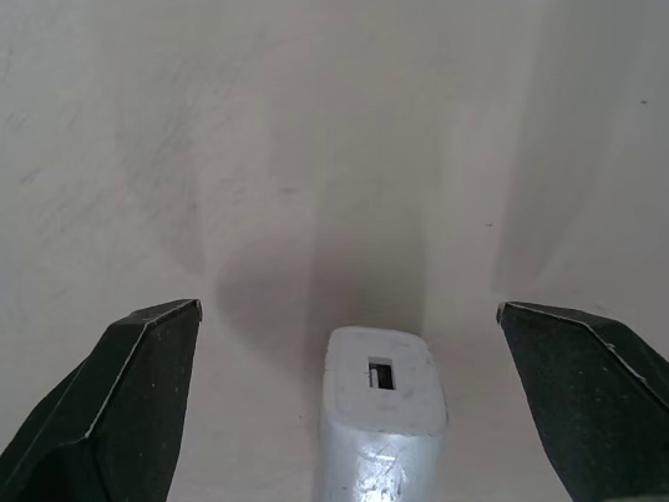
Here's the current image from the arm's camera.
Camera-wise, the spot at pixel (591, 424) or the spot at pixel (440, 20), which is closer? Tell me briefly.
Going with the spot at pixel (591, 424).
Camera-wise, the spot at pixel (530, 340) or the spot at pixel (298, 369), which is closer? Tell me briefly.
Going with the spot at pixel (530, 340).
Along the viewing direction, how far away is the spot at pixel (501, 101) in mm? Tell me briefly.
About 102 millimeters from the camera.
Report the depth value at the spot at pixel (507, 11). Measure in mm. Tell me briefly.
98 millimeters.
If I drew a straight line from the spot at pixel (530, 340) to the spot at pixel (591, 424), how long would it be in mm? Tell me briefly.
Around 20 millimeters.
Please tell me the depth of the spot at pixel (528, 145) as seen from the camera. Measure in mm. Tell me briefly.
Somewhere near 105 millimeters.
